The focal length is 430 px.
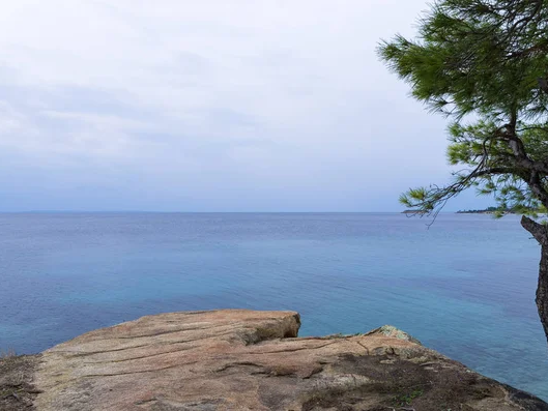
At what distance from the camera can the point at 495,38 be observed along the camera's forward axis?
4958 mm

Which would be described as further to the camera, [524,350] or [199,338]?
[524,350]

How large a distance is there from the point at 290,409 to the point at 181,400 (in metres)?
1.27

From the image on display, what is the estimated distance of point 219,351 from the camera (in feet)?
22.2

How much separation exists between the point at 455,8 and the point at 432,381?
467 centimetres

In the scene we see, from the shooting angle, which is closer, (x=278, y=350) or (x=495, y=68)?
(x=495, y=68)

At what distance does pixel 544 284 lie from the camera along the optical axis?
4.71 meters

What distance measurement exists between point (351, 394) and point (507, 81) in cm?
439

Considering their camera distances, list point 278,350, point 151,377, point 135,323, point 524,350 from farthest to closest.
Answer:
1. point 524,350
2. point 135,323
3. point 278,350
4. point 151,377

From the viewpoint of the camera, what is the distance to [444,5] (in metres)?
4.94

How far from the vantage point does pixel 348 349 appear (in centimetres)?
704

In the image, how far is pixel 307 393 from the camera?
208 inches

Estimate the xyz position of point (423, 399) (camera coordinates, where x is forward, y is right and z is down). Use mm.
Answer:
(5092, 1784, 2318)

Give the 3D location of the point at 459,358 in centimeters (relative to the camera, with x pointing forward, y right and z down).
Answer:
(1335, 583, 482)

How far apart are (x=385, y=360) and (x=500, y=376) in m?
7.27

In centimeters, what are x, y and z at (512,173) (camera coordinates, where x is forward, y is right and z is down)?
(618, 348, -47)

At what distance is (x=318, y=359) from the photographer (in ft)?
21.1

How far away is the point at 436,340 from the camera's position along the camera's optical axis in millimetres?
15243

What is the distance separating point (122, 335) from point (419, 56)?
6.97 m

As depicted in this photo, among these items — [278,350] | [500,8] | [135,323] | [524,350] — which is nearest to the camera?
[500,8]

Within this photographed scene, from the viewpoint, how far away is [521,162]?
217 inches

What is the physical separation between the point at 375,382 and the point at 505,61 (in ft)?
14.4

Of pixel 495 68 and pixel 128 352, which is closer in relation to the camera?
pixel 495 68
